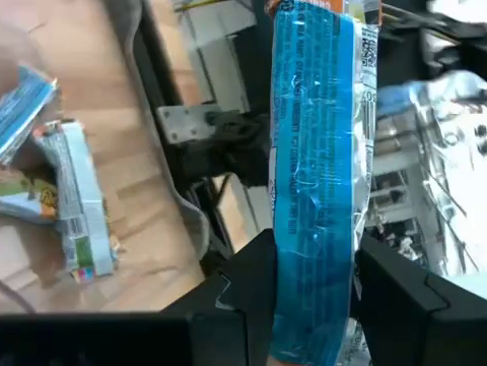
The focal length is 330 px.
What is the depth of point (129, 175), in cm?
37.8
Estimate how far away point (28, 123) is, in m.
0.252
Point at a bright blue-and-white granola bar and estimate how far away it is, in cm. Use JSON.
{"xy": [310, 143], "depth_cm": 9.6}
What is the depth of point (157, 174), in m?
0.427
